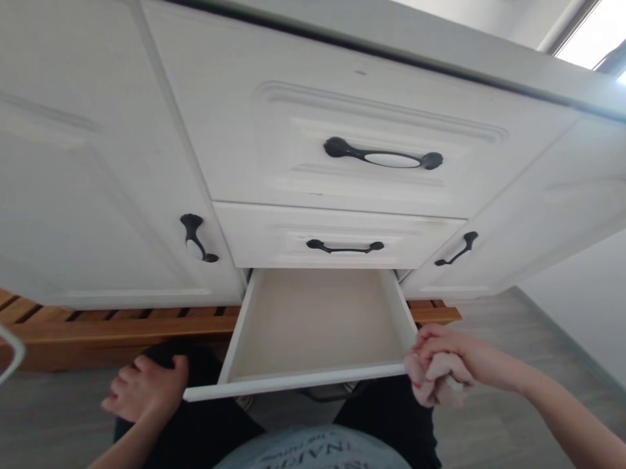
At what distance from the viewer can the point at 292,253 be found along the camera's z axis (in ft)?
1.281

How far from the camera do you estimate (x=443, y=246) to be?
373mm

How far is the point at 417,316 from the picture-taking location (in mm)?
620

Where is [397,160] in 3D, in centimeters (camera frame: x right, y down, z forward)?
(8.7, -10.1, 19.3)

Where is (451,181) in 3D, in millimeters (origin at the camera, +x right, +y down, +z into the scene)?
(187, -97, 243)

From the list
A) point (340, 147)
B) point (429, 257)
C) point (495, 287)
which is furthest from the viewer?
point (495, 287)

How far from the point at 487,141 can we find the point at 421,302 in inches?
27.76

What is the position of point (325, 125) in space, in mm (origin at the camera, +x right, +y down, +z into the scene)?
(13, -140, 193)

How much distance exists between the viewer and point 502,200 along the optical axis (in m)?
0.271

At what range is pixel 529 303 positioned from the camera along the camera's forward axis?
106.3 centimetres

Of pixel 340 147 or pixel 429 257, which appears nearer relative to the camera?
pixel 340 147

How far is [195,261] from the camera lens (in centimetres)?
40.4

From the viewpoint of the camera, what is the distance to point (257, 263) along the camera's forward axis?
42.4 cm

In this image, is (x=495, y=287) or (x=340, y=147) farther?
(x=495, y=287)

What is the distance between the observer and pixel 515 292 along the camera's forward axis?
42.34 inches

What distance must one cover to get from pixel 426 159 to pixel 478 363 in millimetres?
346

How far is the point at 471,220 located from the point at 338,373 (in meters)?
0.390

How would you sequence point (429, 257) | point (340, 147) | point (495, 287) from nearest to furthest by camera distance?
point (340, 147) < point (429, 257) < point (495, 287)

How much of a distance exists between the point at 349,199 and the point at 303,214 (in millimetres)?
73

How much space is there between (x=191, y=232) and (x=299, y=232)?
5.75 inches

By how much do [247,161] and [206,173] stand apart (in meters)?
0.052

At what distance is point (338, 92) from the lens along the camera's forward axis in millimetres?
167
